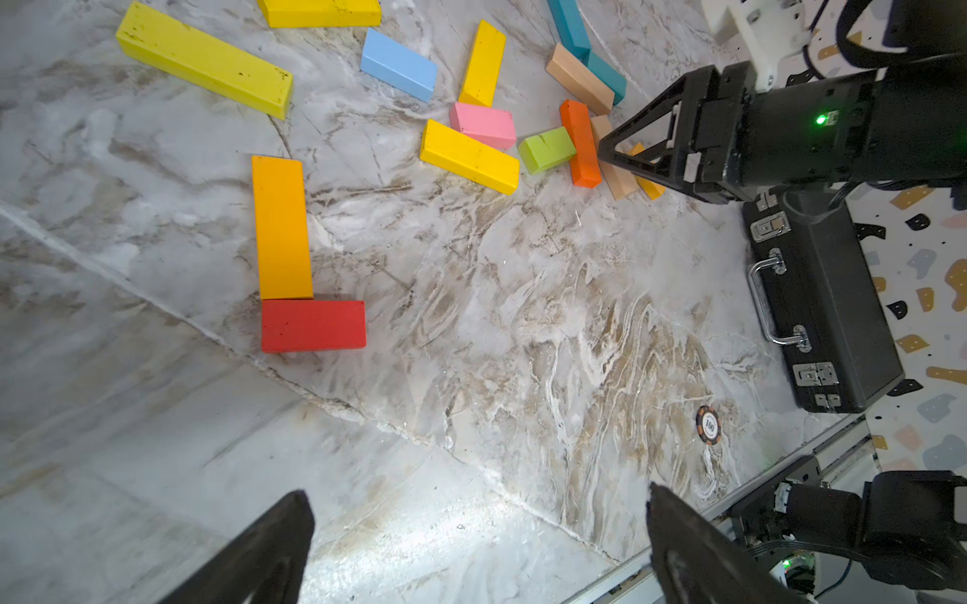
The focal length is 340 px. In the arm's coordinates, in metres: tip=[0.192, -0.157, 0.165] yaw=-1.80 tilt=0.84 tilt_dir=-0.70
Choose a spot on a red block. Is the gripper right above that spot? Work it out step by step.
Red block: pixel (300, 323)
Spot straight below the gripper: (373, 450)
Gap right in the image ~ -0.052 m
Gap up in the image ~ 0.074 m
Image right, in the arm's axes = (cos(yaw), sin(yaw)) = (cos(-1.80), sin(-1.80)) = (-0.227, -0.974)
Image up, in the arm's axes = (-sin(yaw), cos(yaw)) = (0.974, -0.227)
Move = gap right * image right + gap up * image up = -0.052 * (-0.227, -0.974) + 0.074 * (0.974, -0.227) = (0.084, 0.034) m
New position = tip + move = (0.192, -0.157) + (0.084, 0.034) = (0.276, -0.123) m
Distance to move = sqrt(0.084**2 + 0.034**2) = 0.091 m
Lined up (within 0.02 m)? 0.091 >= 0.02, so no
